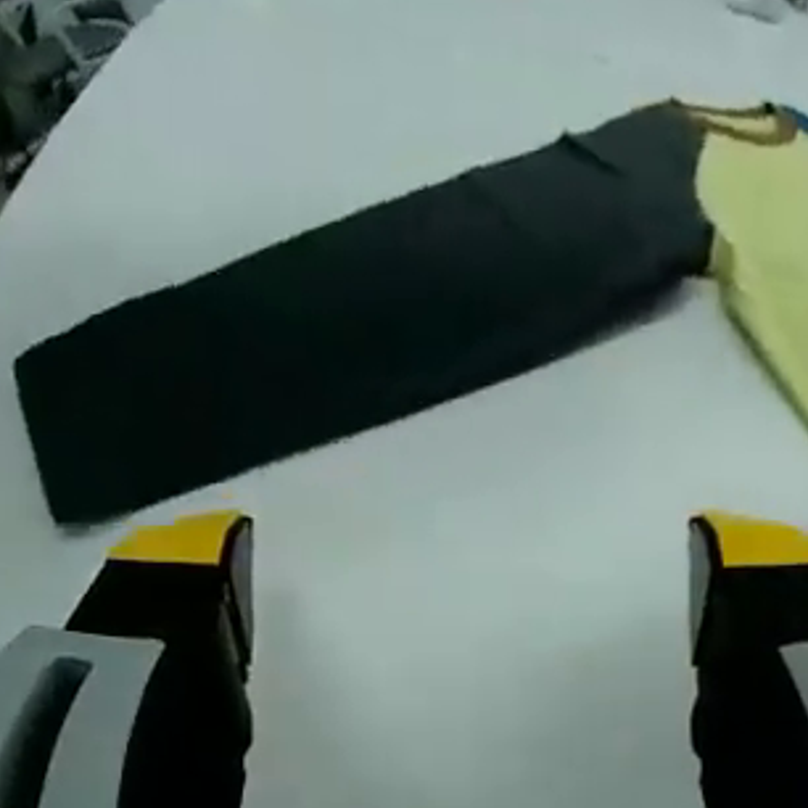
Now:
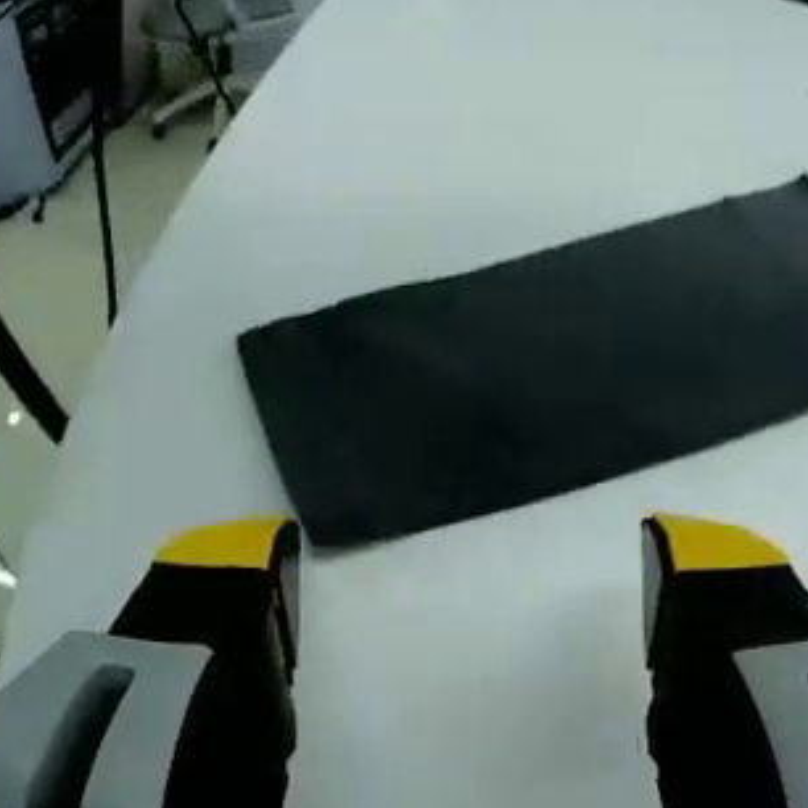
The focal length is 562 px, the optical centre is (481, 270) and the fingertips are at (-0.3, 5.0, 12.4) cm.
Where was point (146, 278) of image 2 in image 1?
out of view
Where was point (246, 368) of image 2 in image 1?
[19, 387]
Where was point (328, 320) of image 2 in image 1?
[86, 332]
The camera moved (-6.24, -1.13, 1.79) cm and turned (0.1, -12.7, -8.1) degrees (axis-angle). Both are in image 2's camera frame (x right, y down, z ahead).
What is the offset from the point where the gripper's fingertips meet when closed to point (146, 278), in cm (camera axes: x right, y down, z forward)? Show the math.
Match in image 1: out of view, so can't triangulate
Estimated depth ≈ 21.7 cm
Right of the camera ≈ -14.8 cm
Down from the camera ≈ 0.4 cm
Offset = (right, down, depth) - fingertips = (-14.8, 0.4, 21.7) - (-0.3, 5.0, 12.4) = (-14.5, -4.6, 9.3) cm
Between the fingers? no
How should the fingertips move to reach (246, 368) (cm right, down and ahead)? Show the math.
Match in image 1: (19, 387)
Lens distortion: too large to triangulate
Estimated depth ≈ 18.3 cm
Right of the camera ≈ -8.2 cm
Down from the camera ≈ 3.4 cm
Offset = (right, down, depth) - fingertips = (-8.2, 3.4, 18.3) - (-0.3, 5.0, 12.4) = (-7.9, -1.6, 5.9) cm
Between the fingers? no
